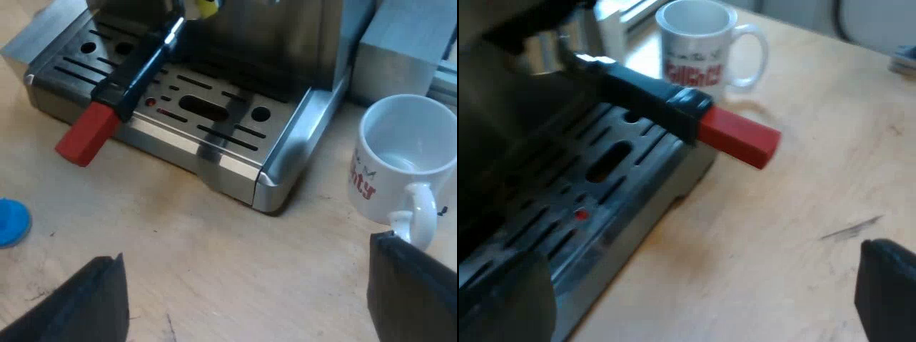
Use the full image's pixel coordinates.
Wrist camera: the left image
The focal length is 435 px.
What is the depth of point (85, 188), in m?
0.469
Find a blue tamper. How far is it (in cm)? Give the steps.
Pixel: (11, 221)
Edge pixels: (15, 200), (15, 244)
Span in pixels = 244 - 200 = 44 px
Physical span ≈ 4.6 cm
Distance from the camera = focal length × physical span / span in pixels = 435 × 4.6 / 44 = 45.5 cm
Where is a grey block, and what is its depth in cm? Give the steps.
Pixel: (400, 50)
Edge pixels: (364, 32), (438, 64)
Span in pixels = √((438 - 364)² + (64 - 32)²) = 81 px
Physical span ≈ 7.6 cm
Distance from the camera = focal length × physical span / span in pixels = 435 × 7.6 / 81 = 40.8 cm
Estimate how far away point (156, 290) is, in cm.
40.4
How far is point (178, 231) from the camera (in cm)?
43.2
